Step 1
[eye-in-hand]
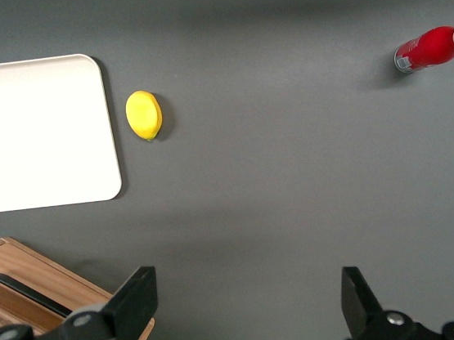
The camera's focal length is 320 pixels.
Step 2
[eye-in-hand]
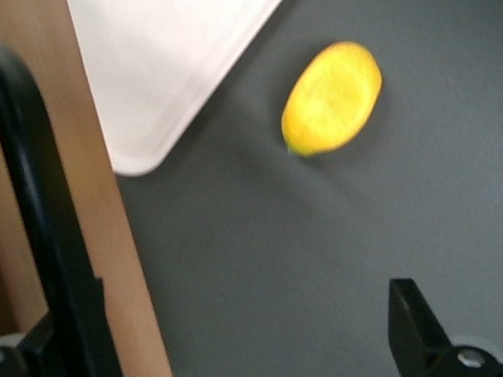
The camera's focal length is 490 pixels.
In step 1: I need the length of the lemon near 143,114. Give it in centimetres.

8.6 centimeters

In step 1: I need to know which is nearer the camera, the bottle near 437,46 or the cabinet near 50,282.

the bottle

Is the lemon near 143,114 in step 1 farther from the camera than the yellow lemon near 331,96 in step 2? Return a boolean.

true

